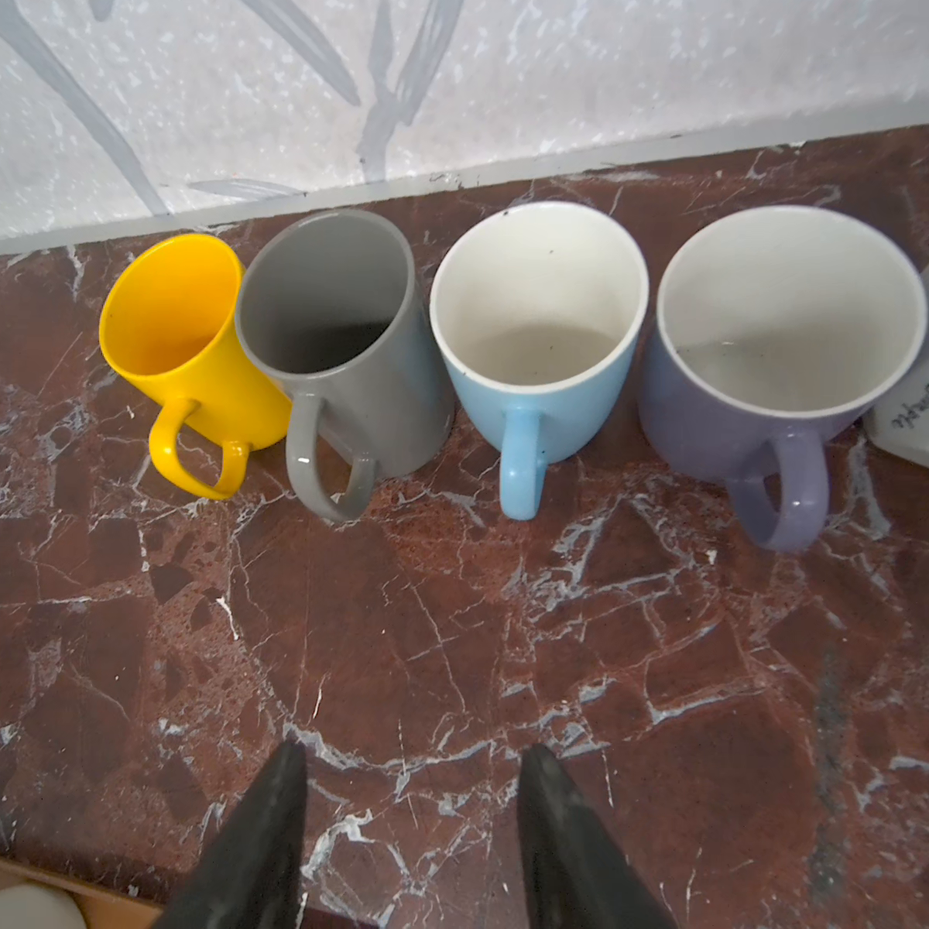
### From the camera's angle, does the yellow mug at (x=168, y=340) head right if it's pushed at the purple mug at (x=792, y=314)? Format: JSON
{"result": "yes"}

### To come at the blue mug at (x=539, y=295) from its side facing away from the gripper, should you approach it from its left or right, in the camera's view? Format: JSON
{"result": "right"}

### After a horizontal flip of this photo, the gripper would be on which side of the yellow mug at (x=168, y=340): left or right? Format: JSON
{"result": "left"}

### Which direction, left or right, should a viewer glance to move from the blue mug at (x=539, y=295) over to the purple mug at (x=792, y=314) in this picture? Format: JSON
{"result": "right"}

